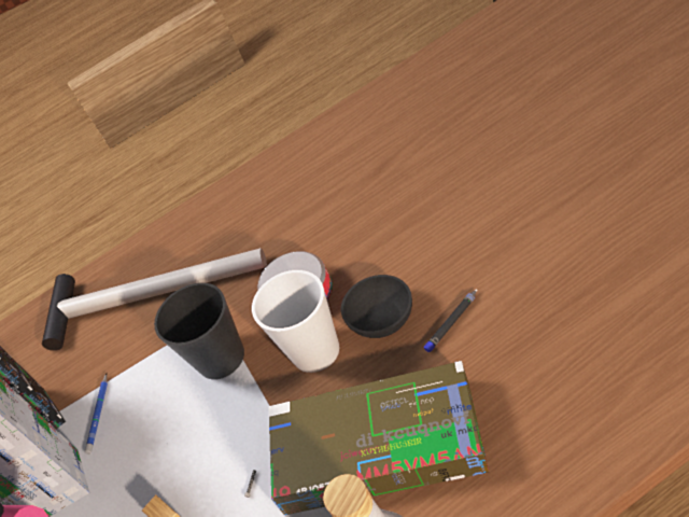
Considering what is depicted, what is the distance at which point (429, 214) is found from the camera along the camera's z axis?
1032mm

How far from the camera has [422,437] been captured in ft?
2.60

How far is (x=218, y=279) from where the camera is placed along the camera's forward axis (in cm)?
105.6

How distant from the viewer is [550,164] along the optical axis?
40.47 inches

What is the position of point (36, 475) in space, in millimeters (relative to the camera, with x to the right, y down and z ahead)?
(-319, 225, 853)

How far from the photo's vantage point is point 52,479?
0.87m

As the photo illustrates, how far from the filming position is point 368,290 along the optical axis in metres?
0.96

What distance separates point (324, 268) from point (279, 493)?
0.28 m

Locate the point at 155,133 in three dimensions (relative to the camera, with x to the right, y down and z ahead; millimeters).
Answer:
(-568, -377, 2488)

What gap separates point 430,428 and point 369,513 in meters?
0.24

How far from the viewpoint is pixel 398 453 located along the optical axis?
0.79m

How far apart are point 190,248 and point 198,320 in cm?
17.6

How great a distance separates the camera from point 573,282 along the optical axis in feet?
2.97

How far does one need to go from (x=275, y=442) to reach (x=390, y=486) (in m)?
0.12

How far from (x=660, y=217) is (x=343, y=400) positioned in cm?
40.6

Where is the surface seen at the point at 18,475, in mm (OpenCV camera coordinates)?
(-333, 222, 842)

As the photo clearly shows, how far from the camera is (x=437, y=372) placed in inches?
32.83
